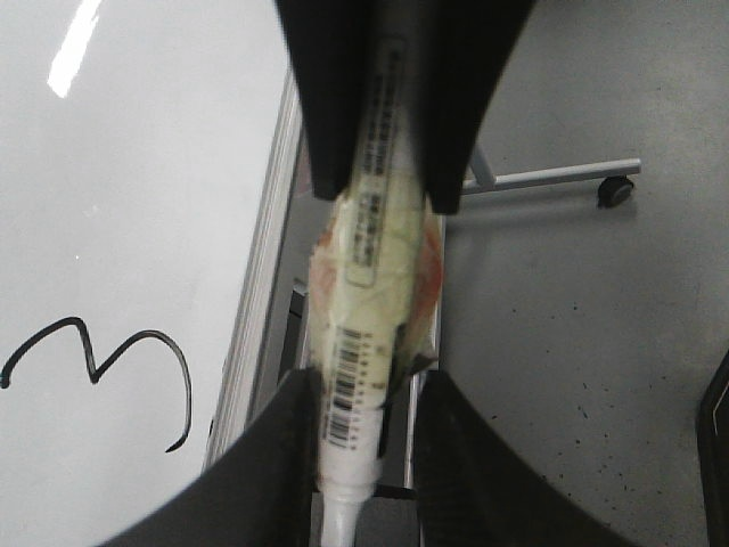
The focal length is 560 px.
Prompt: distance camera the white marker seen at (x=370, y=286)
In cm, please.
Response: 10.0 cm

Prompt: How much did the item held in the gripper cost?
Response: I can't tell its price from the photo.

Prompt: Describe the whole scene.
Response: A dark gripper holds a pale marker with barcode-like labels in front of a whiteboard. The board has a black wavy line drawn on it, and to the right there is a grey floor with a white stand leg on a black caster wheel.

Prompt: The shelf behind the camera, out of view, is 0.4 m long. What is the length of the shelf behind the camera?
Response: The shelf is 0.4 m long.

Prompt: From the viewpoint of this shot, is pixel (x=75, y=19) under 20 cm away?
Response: no

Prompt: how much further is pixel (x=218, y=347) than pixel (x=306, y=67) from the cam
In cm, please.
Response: 23.5 cm

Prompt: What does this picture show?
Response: It shows a gripper holding a marker next to a whiteboard that has a black squiggle on it.

